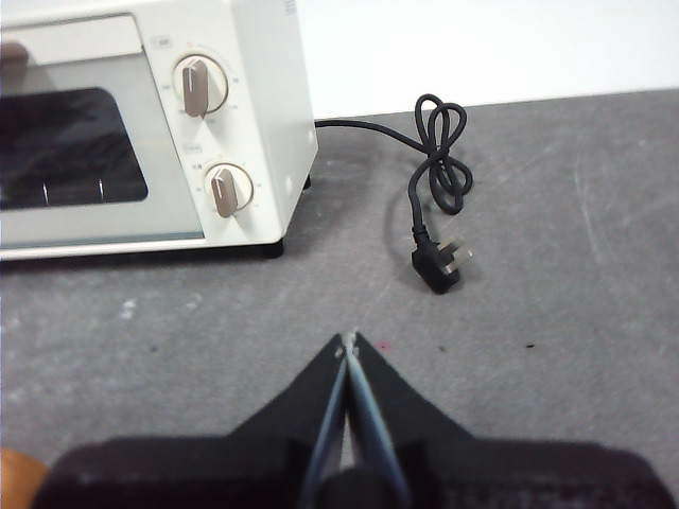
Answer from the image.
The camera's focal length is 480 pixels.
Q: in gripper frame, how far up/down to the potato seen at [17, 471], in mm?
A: down: 85mm
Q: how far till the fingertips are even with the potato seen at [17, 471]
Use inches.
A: ~1.5in
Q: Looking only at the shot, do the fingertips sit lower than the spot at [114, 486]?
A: no
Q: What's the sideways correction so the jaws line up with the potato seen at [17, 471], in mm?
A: left: 139mm
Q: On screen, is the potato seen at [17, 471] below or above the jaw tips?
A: below
